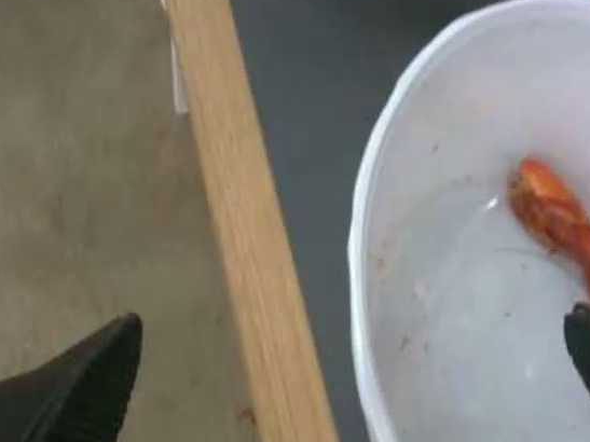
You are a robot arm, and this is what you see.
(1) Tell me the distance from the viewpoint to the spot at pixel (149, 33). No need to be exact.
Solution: about 4 feet
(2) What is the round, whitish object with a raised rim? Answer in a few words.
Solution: A white plastic bowl
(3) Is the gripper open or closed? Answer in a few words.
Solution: It is open.
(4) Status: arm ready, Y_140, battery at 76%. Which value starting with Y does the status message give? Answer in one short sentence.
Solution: The status message gives Y_140.
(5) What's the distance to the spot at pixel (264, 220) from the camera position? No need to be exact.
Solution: about 1 foot
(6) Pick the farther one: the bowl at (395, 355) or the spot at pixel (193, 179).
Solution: the spot at pixel (193, 179)
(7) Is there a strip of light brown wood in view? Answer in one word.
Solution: Yes
